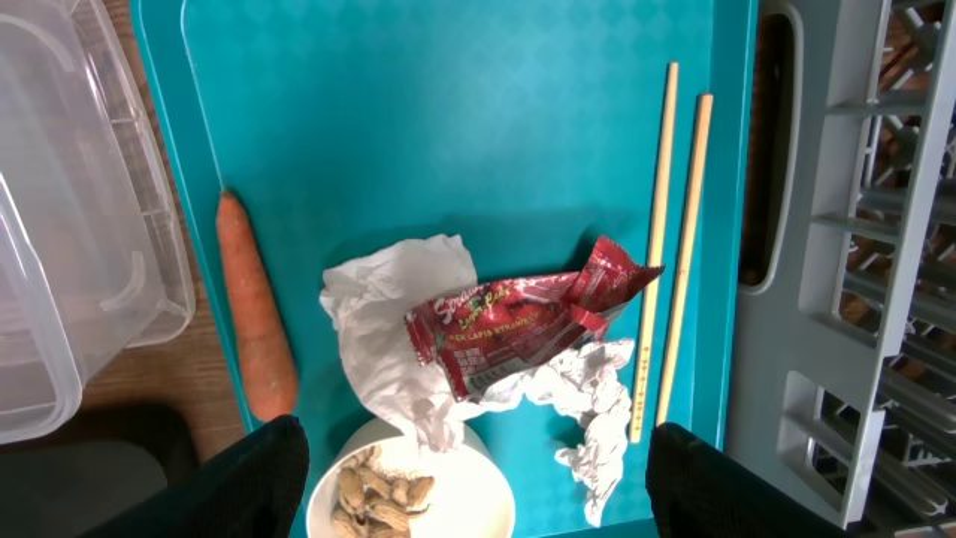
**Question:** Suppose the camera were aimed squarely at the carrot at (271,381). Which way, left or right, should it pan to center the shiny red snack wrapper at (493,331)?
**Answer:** Right

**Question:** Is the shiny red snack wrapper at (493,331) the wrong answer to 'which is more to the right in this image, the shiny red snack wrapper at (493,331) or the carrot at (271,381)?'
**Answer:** No

